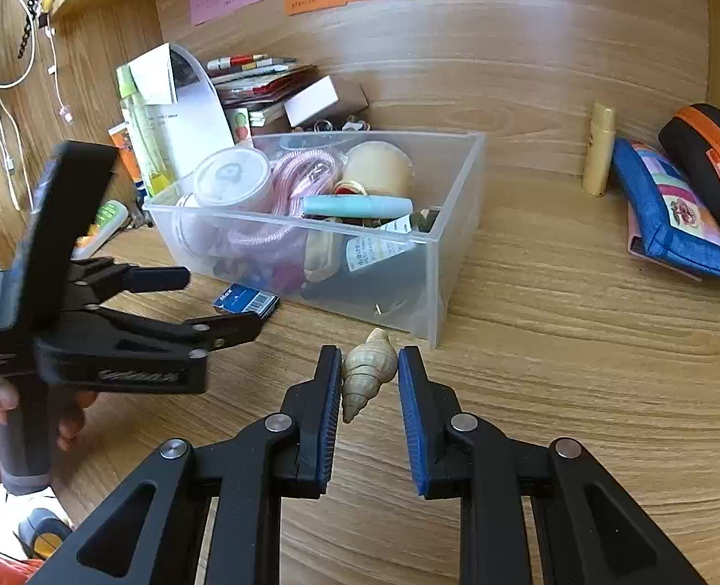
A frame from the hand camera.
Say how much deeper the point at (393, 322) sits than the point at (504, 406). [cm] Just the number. 4.5
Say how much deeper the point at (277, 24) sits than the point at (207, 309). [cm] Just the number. 9.2
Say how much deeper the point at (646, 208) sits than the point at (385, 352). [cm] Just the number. 6.5
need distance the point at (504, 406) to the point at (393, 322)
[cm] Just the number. 8.3
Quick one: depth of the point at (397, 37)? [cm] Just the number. 31.5
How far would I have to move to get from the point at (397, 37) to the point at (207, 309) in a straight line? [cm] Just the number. 35.3
